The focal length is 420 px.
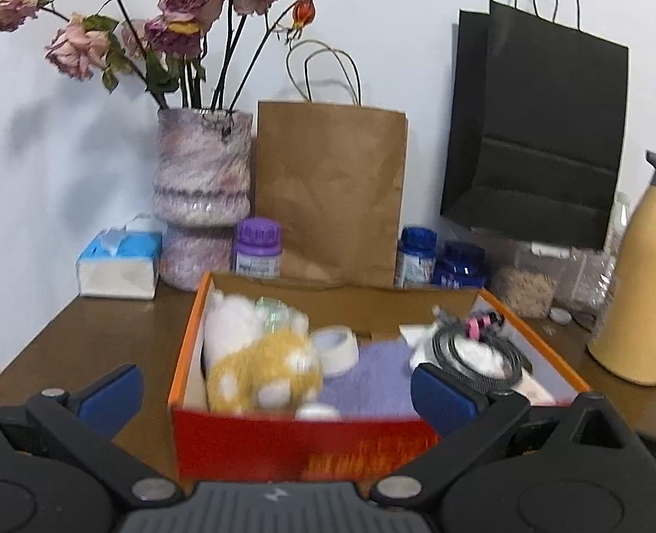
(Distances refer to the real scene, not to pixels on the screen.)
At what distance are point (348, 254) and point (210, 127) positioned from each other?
0.798 feet

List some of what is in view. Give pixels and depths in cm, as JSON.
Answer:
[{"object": "brown bag", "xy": [332, 192], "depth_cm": 54.4}, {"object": "purple cloth", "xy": [365, 378], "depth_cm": 35.5}, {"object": "orange-red cardboard box", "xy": [298, 442], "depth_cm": 24.2}]

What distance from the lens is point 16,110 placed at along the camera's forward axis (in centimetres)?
52.3

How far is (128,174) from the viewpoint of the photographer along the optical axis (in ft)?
1.921

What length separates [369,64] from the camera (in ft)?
1.832

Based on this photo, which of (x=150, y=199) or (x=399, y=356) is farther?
(x=150, y=199)

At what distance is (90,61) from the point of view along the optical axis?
344mm

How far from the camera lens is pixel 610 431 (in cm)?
7.5

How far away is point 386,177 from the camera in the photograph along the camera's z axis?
0.548 meters

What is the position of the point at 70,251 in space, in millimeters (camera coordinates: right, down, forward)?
(-436, -25, 617)

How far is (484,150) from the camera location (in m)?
0.504

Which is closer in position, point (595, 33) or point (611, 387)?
point (611, 387)

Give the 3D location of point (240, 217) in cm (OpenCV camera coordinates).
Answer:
(-11.0, -6.2, 52.1)

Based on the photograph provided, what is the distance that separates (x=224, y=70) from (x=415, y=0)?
32.0 cm

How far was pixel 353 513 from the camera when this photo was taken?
0.055 m

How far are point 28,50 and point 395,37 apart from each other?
59.1cm

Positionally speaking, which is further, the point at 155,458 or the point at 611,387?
the point at 611,387

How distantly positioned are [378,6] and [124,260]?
500 millimetres
